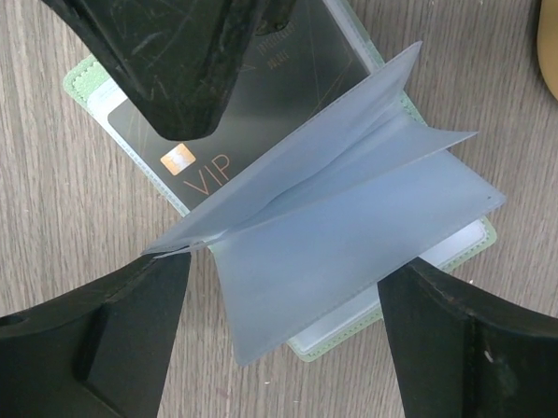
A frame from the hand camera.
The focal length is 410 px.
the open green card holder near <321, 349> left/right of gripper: Right
